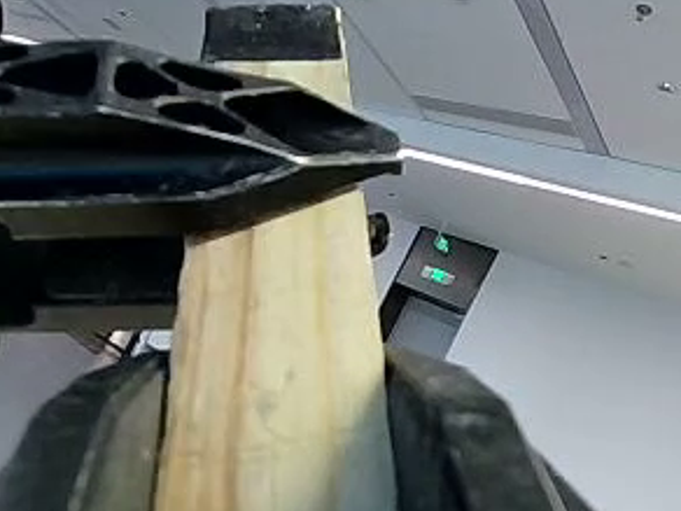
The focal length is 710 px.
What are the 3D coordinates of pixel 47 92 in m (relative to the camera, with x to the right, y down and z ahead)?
(-0.040, -0.022, 0.096)

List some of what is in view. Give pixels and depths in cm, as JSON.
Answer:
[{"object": "leg", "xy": [262, 325], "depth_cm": 9.1}]

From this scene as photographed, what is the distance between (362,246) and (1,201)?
0.049 m

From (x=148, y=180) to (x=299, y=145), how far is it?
2.2 centimetres

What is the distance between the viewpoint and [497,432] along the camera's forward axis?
2.73 inches

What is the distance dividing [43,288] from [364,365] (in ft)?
0.215

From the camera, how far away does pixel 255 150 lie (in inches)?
3.78

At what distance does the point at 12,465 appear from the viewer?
0.065 m

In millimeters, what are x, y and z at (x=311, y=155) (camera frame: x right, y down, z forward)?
(-4, -14, 99)

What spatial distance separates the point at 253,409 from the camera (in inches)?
3.30

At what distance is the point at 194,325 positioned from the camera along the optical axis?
0.294 feet

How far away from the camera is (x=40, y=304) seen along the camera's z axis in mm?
122

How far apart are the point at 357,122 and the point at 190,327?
4.0 centimetres

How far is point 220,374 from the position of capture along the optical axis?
0.087m

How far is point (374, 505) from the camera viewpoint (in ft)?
0.251
